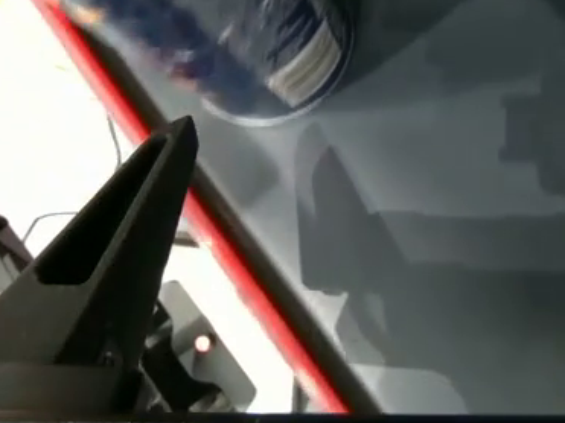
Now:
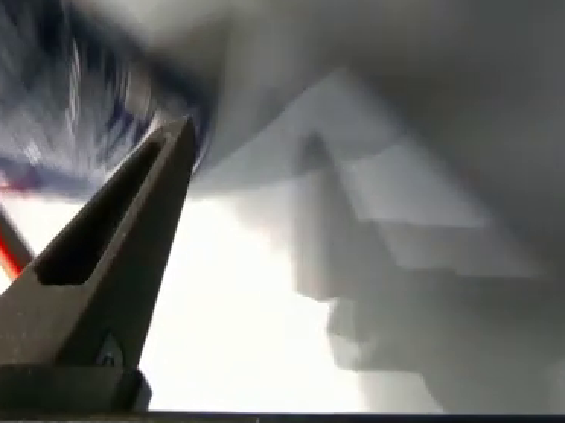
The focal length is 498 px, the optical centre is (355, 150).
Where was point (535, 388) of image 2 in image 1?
out of view
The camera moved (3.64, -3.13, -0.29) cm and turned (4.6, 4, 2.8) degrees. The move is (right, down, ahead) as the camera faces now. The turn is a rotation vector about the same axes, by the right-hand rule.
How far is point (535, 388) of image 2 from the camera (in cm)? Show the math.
In image 1: out of view, so can't triangulate
Depth ≈ 18.5 cm
